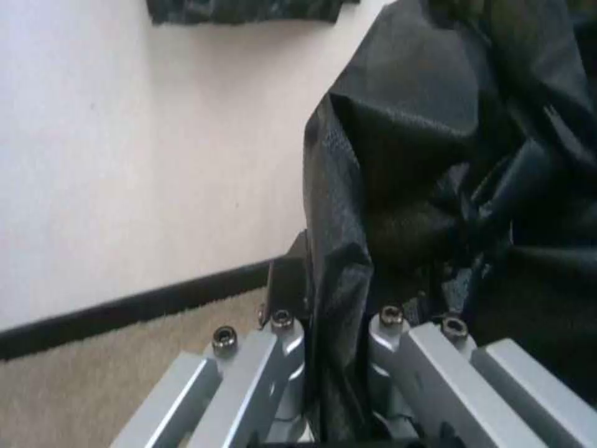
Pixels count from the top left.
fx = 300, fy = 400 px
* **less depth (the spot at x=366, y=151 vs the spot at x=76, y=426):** the spot at x=366, y=151
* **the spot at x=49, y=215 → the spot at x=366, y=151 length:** 0.54 m
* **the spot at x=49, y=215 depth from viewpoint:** 0.47 m
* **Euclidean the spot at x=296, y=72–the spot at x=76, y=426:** 0.56 m
